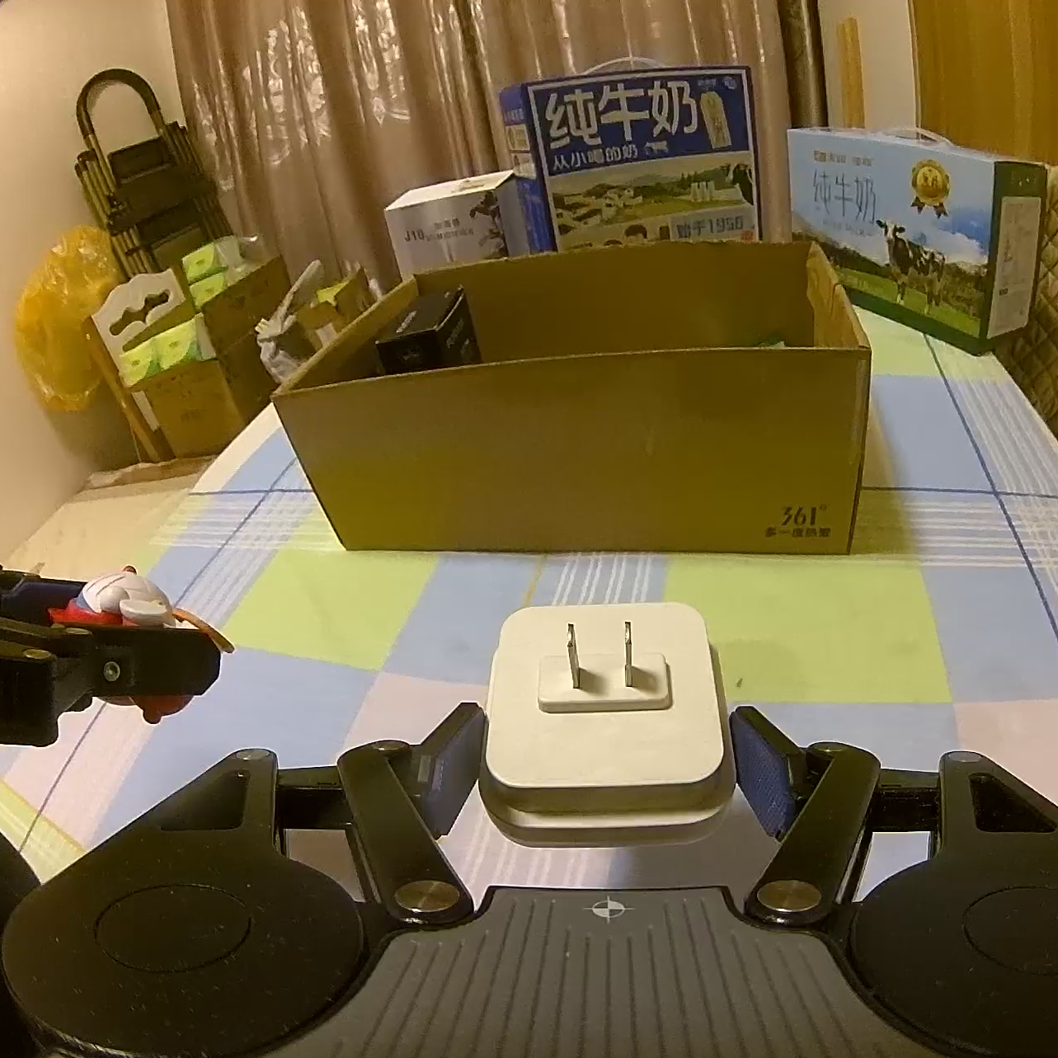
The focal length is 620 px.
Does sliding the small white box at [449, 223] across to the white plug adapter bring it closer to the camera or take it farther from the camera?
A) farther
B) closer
B
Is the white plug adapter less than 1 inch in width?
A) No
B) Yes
A
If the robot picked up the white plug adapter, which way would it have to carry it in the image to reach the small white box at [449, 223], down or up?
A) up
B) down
A
